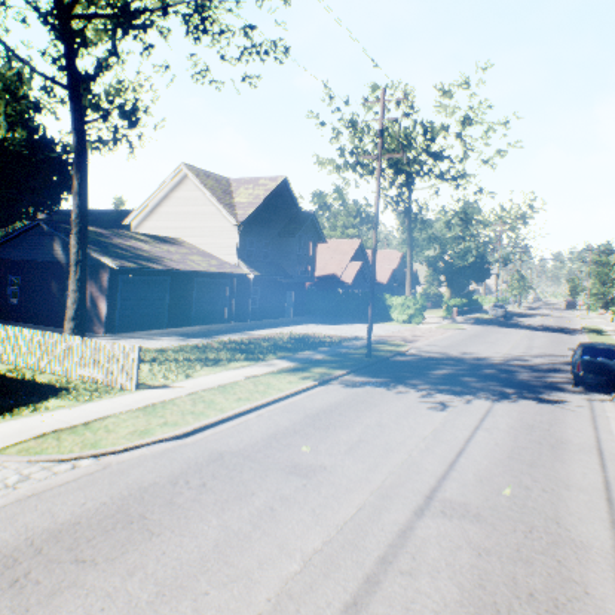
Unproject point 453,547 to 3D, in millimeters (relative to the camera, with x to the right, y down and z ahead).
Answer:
(1993, 3184, 6625)

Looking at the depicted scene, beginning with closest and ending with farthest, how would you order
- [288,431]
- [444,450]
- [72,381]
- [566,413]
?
1. [444,450]
2. [288,431]
3. [566,413]
4. [72,381]

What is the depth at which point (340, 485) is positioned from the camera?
845 cm

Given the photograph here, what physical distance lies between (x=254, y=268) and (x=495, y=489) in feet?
89.1

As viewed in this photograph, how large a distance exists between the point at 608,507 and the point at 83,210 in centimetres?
1709

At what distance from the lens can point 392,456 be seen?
9818mm

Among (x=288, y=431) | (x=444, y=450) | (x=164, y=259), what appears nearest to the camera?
(x=444, y=450)

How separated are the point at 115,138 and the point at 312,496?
56.4 ft

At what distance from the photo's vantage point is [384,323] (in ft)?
131

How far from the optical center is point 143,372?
16708mm

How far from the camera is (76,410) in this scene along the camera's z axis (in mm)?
11766

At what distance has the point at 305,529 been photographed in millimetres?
6982

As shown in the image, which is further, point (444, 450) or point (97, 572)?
point (444, 450)

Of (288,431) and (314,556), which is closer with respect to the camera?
(314,556)

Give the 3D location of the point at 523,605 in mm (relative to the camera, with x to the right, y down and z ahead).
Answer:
(2421, 3273, 5482)

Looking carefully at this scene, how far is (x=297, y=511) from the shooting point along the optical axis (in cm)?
748

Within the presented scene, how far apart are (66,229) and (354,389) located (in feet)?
63.5

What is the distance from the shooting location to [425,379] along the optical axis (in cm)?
1754

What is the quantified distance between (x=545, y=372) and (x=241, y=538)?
57.7 ft

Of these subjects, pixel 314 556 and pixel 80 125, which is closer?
pixel 314 556

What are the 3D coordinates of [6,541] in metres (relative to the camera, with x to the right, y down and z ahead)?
(-3.68, 2.84, 6.53)

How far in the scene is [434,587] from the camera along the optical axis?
5767 millimetres

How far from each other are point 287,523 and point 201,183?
99.3ft
